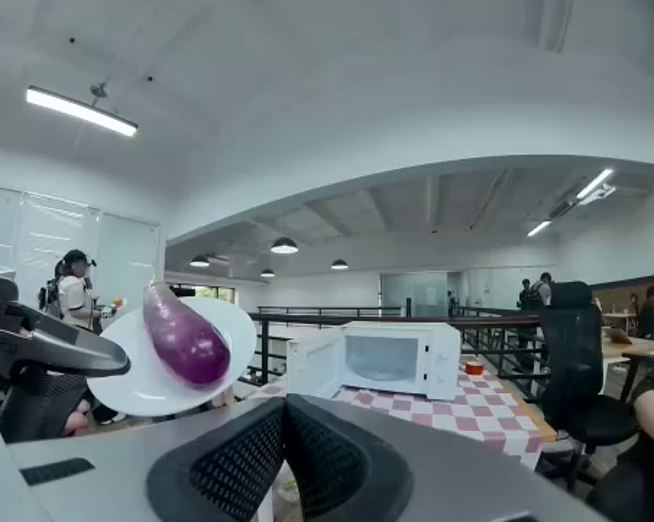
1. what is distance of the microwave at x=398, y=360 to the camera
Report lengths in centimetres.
81.9 centimetres.
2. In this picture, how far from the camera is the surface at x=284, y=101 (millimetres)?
2434 millimetres.
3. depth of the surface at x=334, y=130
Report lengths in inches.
82.2 inches.
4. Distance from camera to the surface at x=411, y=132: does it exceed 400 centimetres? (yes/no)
No.
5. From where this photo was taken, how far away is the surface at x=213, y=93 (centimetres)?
223.5 centimetres.
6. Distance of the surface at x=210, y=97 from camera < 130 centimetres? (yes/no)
No.
